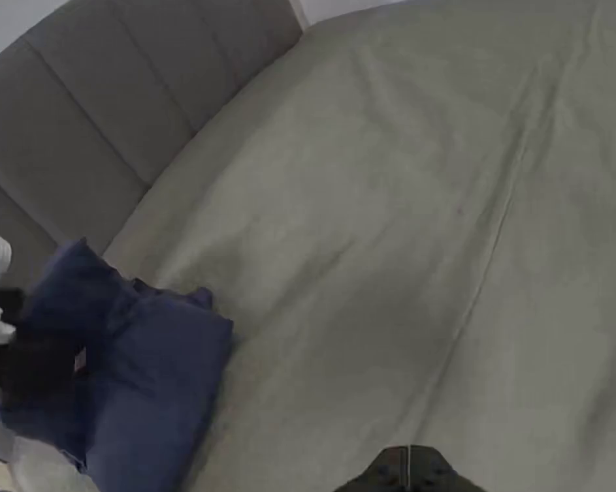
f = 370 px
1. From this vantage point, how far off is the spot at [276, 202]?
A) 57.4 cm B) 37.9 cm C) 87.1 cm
B
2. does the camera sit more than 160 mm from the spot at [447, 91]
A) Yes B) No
A
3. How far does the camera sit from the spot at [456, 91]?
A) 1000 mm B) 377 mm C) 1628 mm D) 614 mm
B
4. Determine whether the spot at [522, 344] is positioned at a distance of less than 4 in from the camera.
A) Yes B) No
B
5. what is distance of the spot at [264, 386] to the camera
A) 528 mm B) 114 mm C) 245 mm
C
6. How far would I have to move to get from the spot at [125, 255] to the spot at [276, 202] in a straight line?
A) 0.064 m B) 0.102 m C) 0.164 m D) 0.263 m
D
